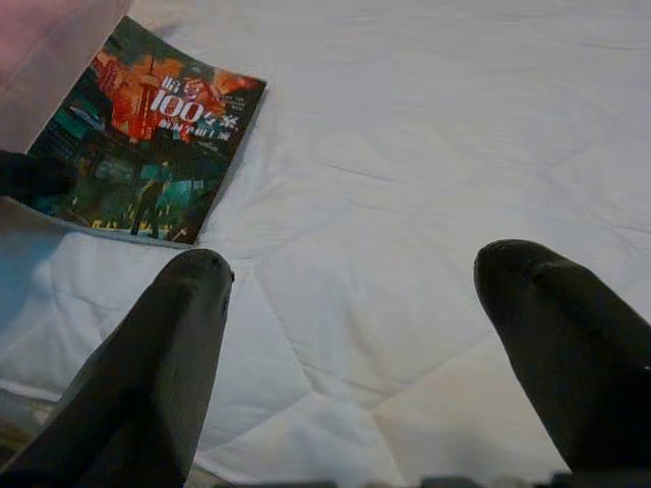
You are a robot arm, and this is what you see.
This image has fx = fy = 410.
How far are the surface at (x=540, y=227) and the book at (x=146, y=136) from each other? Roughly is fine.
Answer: ~31 cm.
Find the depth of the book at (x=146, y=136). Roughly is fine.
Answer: ~34 cm.
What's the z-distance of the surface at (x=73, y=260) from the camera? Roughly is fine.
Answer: ~29 cm.
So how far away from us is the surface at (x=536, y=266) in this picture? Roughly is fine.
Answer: ~8 cm.
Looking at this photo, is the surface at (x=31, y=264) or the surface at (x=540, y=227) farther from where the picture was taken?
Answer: The surface at (x=31, y=264).
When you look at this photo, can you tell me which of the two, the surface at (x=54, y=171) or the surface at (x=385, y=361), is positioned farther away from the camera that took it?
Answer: The surface at (x=54, y=171).
